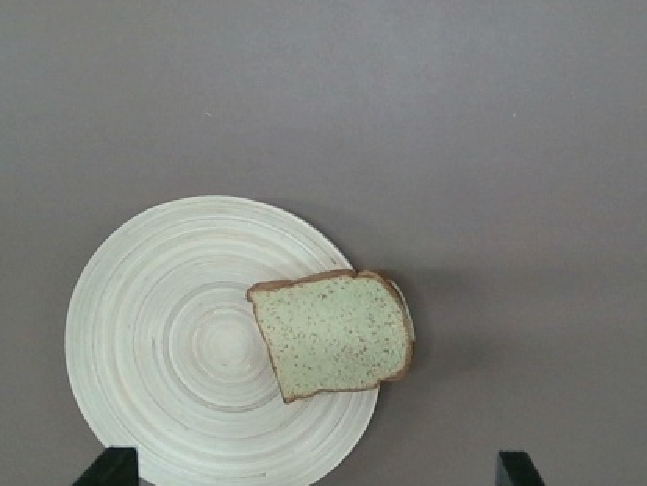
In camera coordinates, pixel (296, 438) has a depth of 59.8 cm.
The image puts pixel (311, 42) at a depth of 54.5 cm.
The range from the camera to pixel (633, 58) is 51.4 cm.
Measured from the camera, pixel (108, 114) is 58.0 cm away.
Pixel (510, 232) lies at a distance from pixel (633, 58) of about 18.7 cm.
